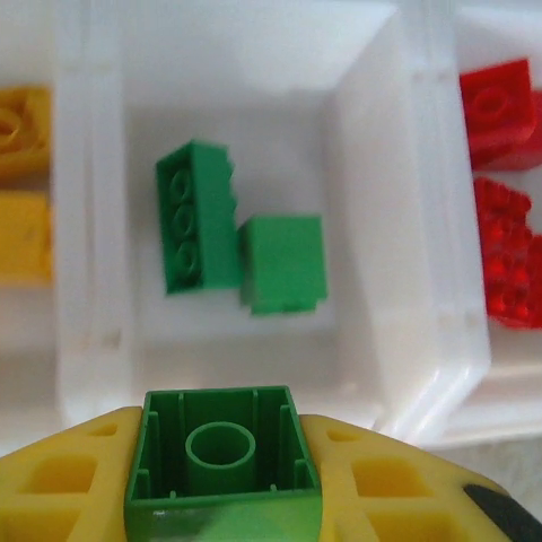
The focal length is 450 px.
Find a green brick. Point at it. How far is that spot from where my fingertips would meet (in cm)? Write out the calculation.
Where the fingertips would meet: pixel (223, 436), depth ≈ 9.4 cm
Green brick: pixel (221, 446), depth ≈ 8.5 cm
Ahead = object depth − fingertip depth = 8.5 − 9.4 = -0.9 cm
Right of the fingertips ≈ 0.0 cm
Down from the fingertips ≈ -0.1 cm
Distance = √(ahead² + right² + down²) = √((-0.9)² + 0.0² + (-0.1)²) = 0.9 cm
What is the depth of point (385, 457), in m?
0.070
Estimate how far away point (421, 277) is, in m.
0.153
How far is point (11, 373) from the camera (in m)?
0.202
